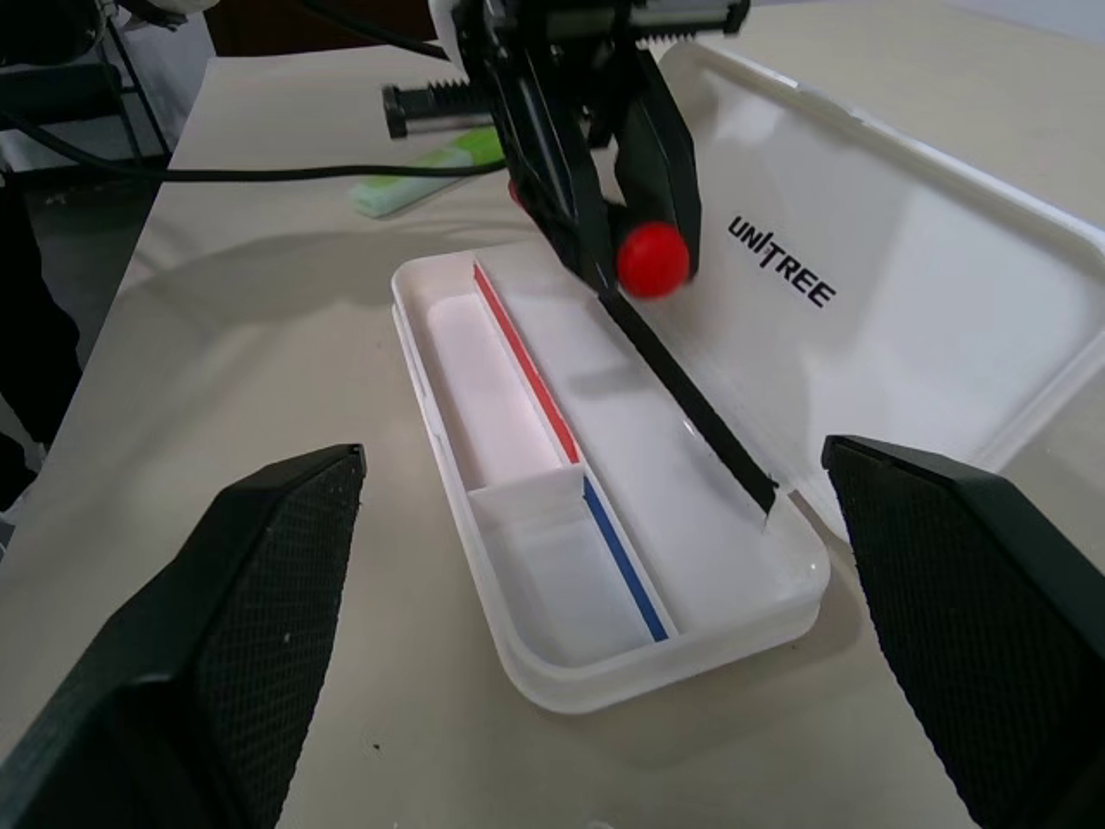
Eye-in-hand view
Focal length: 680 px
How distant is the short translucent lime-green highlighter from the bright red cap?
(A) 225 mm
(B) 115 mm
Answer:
A
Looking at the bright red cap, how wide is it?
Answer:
19 mm.
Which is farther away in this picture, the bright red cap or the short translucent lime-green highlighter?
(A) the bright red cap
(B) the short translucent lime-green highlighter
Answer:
B
